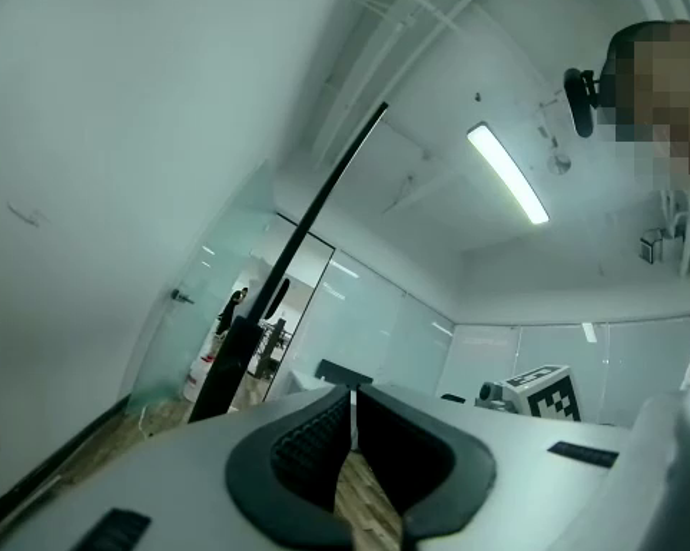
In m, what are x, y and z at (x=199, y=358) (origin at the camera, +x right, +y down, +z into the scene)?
(-1.511, 0.852, 1.910)

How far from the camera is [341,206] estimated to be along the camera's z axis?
2806mm

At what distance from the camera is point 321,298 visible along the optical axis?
2.523m

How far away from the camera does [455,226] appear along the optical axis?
306.8cm

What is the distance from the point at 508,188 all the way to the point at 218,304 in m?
2.847

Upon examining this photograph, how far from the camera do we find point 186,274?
1311mm

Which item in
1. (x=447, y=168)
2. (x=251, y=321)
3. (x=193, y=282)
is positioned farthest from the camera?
(x=447, y=168)

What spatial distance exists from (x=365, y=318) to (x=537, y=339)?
2220mm

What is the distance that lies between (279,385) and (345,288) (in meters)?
1.373

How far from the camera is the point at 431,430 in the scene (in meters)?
0.063

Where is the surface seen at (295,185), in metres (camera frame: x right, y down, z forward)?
(-0.619, -1.137, 2.580)

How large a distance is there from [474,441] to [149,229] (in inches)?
48.88

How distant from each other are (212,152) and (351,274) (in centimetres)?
201.7

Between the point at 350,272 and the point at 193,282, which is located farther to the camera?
the point at 350,272

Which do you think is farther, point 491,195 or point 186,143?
point 491,195

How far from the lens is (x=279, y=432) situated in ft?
0.208

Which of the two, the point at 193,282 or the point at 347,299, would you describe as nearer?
the point at 193,282

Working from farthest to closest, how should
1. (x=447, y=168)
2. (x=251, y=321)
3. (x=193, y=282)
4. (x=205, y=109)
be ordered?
(x=447, y=168) → (x=193, y=282) → (x=205, y=109) → (x=251, y=321)

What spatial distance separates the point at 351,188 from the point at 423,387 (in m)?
3.028

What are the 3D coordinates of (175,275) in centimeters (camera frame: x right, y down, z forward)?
(-112.1, -0.8, 122.0)

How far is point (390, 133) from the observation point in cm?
219.8

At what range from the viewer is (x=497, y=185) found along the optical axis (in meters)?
2.166

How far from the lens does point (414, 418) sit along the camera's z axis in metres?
0.070
